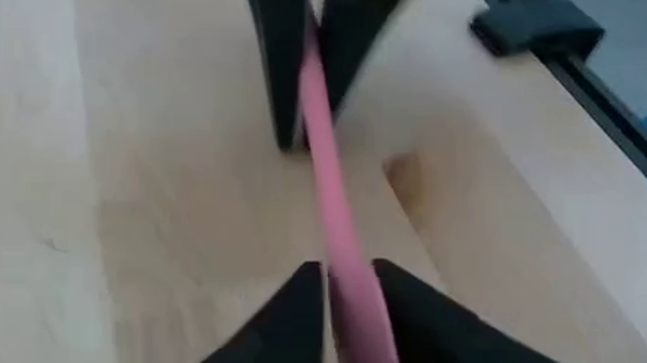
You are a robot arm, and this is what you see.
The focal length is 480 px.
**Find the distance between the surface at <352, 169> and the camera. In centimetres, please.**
16.0 cm.

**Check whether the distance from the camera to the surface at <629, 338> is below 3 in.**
No.

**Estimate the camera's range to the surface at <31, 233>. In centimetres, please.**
13.6 cm.

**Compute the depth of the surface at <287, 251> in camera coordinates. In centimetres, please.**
14.1 cm.

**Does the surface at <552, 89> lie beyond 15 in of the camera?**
No.

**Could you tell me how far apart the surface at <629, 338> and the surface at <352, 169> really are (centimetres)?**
9.2 cm.

